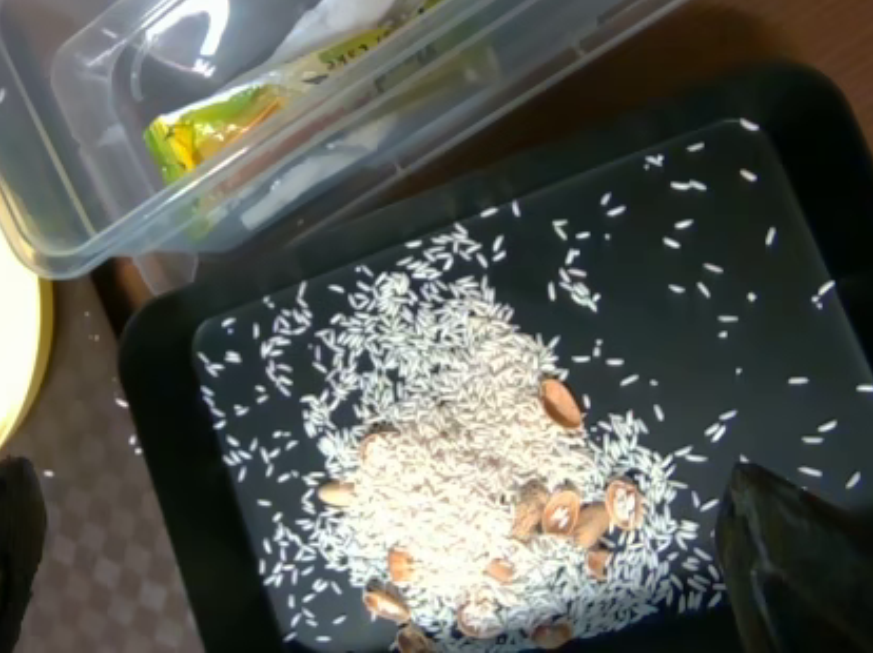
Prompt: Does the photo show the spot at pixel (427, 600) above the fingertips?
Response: No.

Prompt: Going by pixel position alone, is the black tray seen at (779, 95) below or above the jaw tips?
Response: The black tray seen at (779, 95) appears above the jaw tips in the shot.

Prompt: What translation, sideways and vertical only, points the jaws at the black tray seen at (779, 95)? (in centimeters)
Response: It needs 13.4cm right and 3.1cm up.

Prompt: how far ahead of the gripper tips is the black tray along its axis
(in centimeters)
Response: Approx. 15.8cm.

